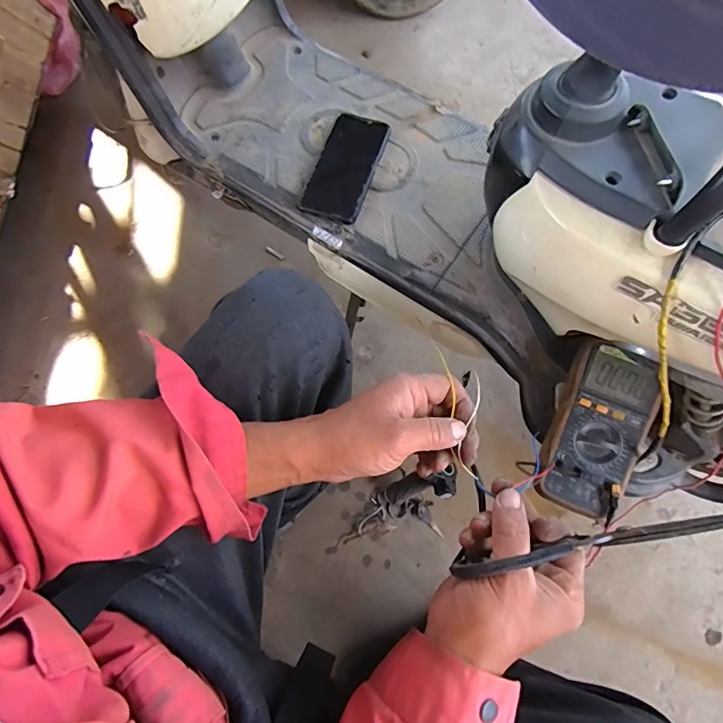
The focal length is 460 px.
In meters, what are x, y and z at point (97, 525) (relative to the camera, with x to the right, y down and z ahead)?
(-0.178, 0.111, 0.310)

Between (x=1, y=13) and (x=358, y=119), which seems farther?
(x=1, y=13)

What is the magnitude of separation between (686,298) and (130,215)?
40.31 inches

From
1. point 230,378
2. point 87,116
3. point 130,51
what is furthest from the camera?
point 87,116

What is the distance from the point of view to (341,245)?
0.573 metres

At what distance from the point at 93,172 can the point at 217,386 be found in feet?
3.079

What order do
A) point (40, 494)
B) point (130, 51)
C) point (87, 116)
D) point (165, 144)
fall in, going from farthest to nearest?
point (87, 116)
point (165, 144)
point (130, 51)
point (40, 494)

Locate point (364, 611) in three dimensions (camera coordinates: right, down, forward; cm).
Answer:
(0.4, 41.8, 76.9)

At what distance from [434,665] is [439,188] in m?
0.509

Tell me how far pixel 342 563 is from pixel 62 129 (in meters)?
1.150

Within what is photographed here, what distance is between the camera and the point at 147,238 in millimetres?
1034

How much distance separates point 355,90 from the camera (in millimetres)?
638

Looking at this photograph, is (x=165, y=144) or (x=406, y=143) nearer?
(x=406, y=143)

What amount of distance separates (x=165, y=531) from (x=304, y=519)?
0.488m

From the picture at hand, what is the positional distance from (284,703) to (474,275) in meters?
0.456

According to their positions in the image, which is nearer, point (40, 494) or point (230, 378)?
point (40, 494)

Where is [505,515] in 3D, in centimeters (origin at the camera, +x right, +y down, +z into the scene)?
(10.5, 11.2, 33.3)

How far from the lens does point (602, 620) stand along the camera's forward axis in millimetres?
750

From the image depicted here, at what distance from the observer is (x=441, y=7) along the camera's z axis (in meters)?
1.122

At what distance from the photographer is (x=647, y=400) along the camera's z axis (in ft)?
1.585

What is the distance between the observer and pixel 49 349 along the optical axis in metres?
0.899

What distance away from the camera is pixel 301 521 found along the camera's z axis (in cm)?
80.1

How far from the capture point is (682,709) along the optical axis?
0.698 meters
